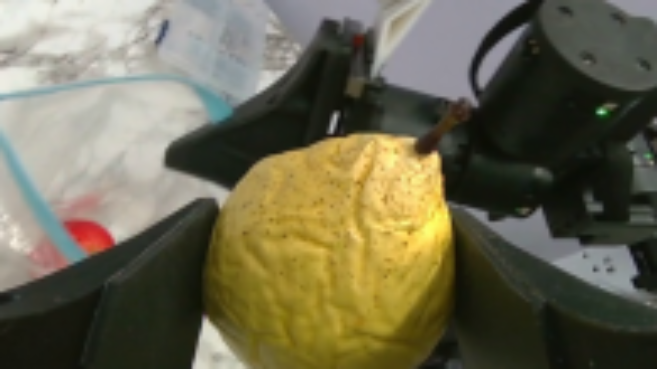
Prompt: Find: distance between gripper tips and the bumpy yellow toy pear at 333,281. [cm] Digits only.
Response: 4.5

